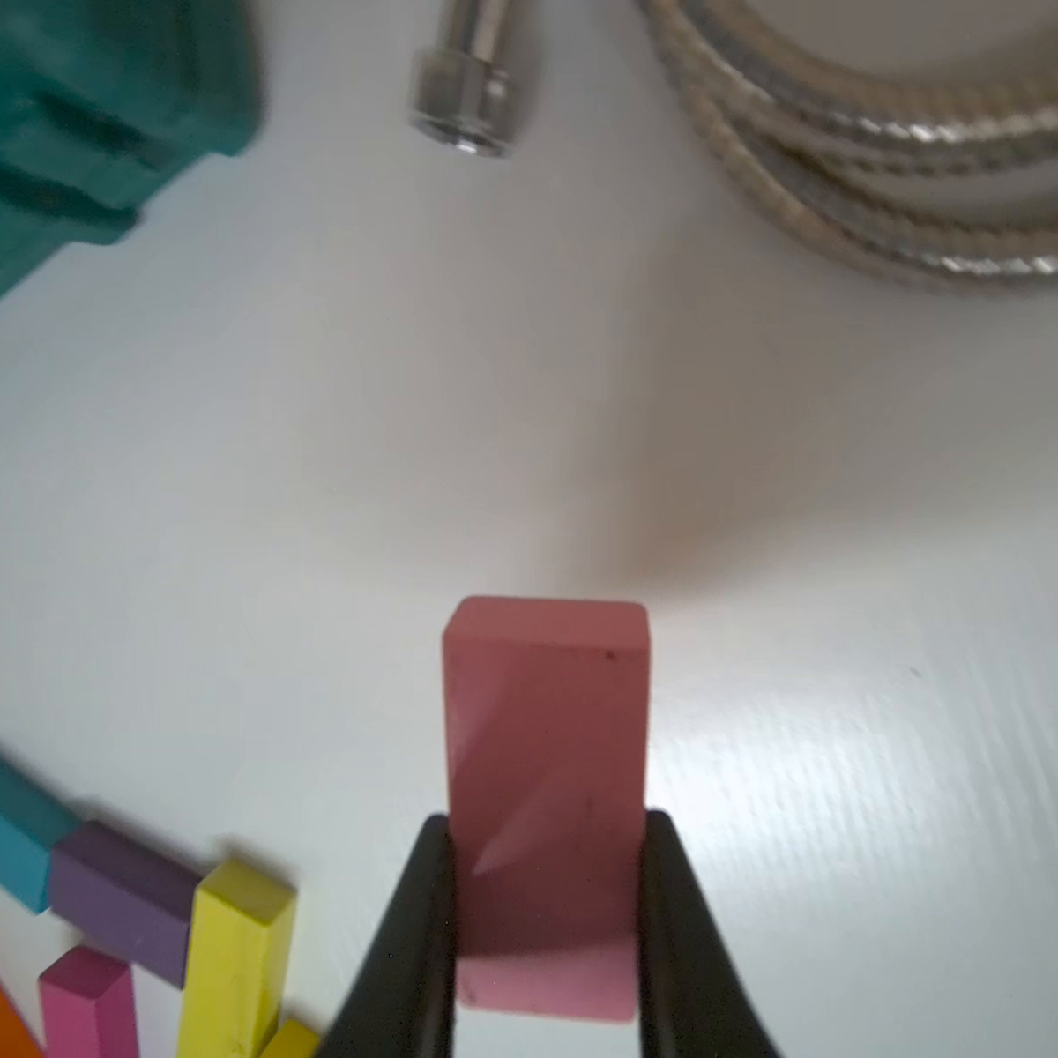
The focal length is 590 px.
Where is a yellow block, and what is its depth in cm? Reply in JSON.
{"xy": [241, 909], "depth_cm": 19.1}
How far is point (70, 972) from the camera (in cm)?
22.2
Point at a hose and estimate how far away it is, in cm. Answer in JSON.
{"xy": [800, 122], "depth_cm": 11.4}
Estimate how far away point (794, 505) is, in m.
0.14
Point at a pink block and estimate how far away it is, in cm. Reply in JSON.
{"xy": [547, 663], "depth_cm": 8.0}
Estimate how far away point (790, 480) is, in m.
0.14
